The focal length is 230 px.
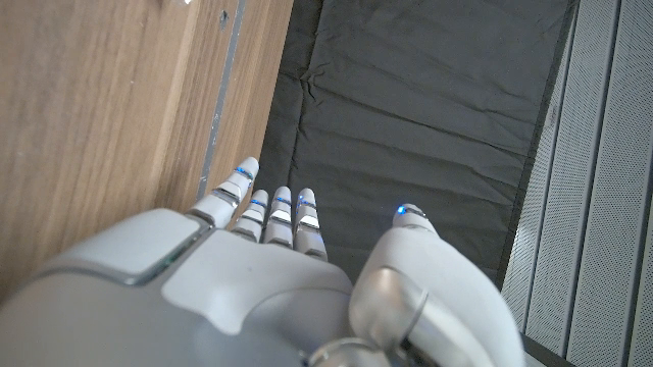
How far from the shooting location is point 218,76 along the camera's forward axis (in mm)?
229

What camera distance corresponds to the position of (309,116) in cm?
61.4

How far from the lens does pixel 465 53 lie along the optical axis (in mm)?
694

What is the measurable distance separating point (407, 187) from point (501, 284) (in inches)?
18.12

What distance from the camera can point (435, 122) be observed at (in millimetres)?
691

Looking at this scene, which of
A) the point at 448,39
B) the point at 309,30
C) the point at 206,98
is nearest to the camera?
the point at 206,98

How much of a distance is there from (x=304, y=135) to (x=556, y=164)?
1595mm

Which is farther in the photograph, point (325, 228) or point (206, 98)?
point (325, 228)

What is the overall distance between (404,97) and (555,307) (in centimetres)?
138.9

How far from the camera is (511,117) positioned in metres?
0.725

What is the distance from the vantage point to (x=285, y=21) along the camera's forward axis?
471mm

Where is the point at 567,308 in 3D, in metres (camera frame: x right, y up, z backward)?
(1.242, -0.558, -1.144)

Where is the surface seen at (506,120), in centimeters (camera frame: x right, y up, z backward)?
(59.0, 20.2, -72.4)

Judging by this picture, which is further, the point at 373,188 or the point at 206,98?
the point at 373,188

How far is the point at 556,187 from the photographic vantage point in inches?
51.45

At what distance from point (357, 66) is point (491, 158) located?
1.654 ft

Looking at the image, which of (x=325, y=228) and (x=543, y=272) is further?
(x=543, y=272)

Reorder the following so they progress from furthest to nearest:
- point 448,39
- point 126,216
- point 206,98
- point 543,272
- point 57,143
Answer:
point 543,272, point 448,39, point 206,98, point 126,216, point 57,143

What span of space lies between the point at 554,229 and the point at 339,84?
1496 millimetres

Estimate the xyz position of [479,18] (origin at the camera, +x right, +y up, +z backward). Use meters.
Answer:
(0.478, 0.480, -0.689)

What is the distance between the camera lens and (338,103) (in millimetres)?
631

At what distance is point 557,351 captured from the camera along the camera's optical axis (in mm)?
1142

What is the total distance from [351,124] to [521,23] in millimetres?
620
